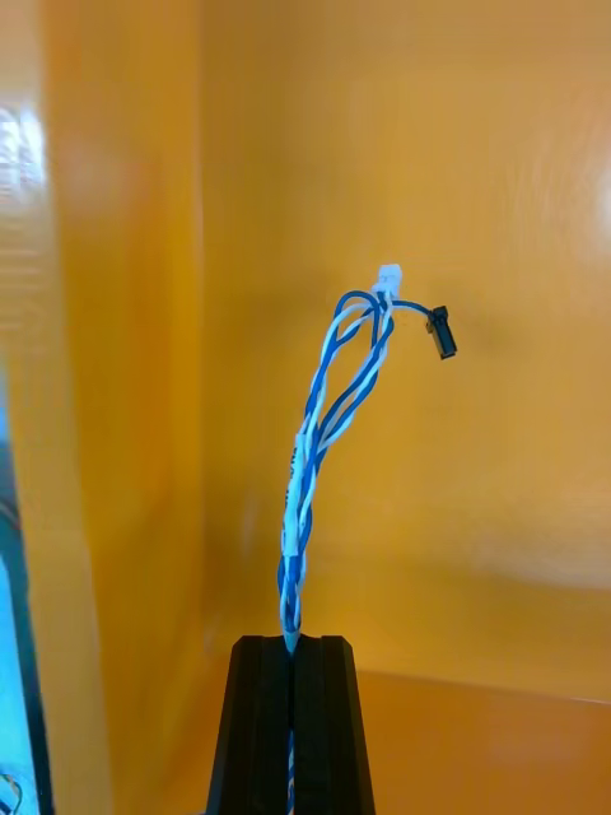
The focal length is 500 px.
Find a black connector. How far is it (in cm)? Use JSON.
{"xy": [438, 321], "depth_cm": 14.4}
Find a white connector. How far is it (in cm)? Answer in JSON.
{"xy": [388, 278], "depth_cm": 14.4}
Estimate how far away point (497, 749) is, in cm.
16.2
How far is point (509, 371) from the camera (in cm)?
14.9
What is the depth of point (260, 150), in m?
0.140
